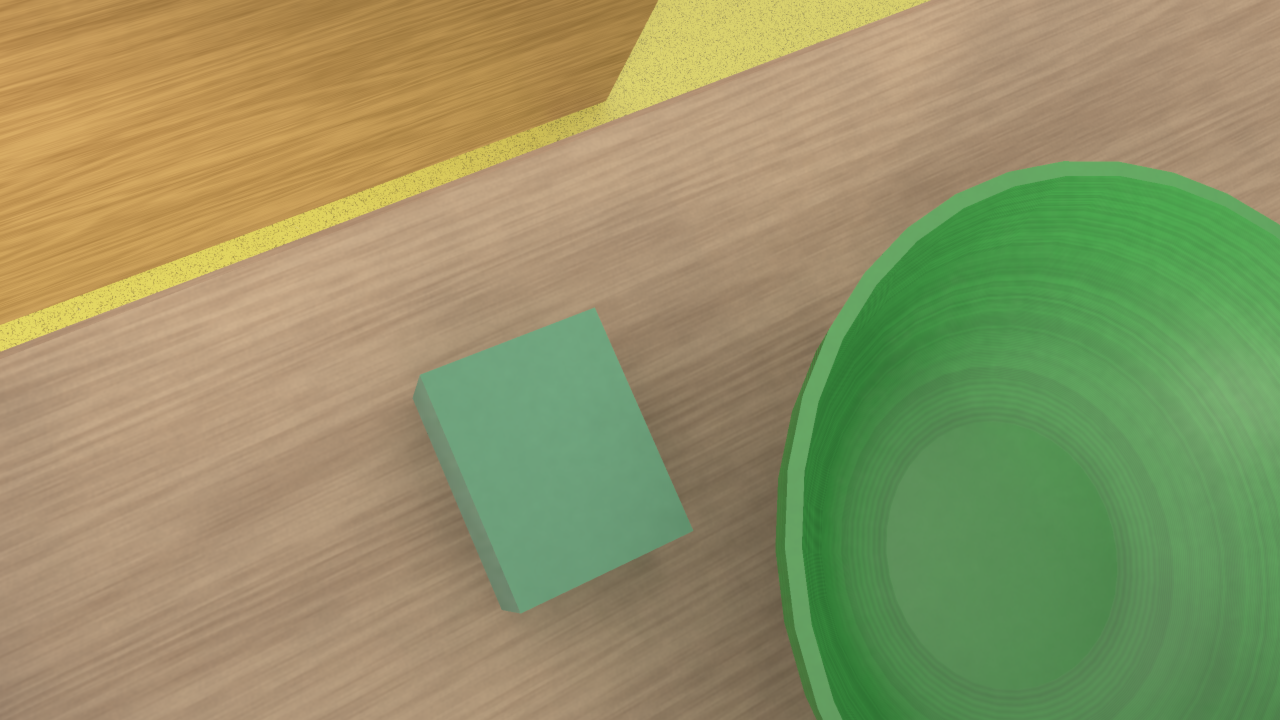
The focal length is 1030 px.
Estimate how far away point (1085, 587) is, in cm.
23.7
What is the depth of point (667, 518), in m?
0.193
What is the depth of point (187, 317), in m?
0.202
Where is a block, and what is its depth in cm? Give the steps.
Location: (549, 460)
Opposite edges: (498, 344), (599, 575)
Size in pixels = sqrt((599 - 498)^2 + (575 - 344)^2) = 252 px
Physical size: about 4.6 cm
Depth = focal length * physical size / size in pixels = 1030 * 4.6 / 252 = 18.8 cm
